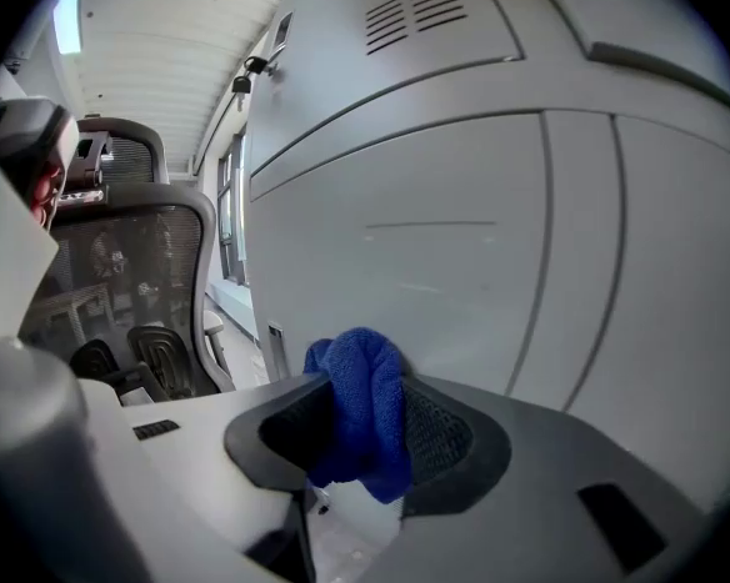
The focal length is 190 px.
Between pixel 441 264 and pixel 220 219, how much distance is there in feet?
13.29

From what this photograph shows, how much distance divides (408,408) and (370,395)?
2.0 centimetres

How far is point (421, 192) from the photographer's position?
75 millimetres

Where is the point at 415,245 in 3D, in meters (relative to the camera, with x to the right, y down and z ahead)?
(0.023, -0.021, 0.083)

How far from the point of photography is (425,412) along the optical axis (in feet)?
0.23

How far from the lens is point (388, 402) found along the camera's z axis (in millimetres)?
86

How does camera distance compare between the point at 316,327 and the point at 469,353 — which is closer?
the point at 469,353

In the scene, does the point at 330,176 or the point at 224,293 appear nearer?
the point at 330,176

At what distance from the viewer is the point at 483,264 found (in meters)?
0.07

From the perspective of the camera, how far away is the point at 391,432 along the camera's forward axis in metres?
0.08

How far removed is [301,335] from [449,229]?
148 millimetres

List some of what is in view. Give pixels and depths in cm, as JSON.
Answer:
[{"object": "blue cloth", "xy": [360, 410], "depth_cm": 8.5}, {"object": "low locker door", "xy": [473, 282], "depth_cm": 7.1}]

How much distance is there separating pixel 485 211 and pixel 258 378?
1.63 metres

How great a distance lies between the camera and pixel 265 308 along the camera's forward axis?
212mm

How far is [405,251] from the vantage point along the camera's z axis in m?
0.09

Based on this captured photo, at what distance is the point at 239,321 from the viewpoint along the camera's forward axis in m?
1.94

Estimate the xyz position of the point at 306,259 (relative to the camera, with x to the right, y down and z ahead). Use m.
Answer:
(-0.043, -0.024, 0.136)

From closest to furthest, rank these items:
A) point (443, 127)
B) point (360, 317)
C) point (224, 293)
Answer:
point (443, 127), point (360, 317), point (224, 293)
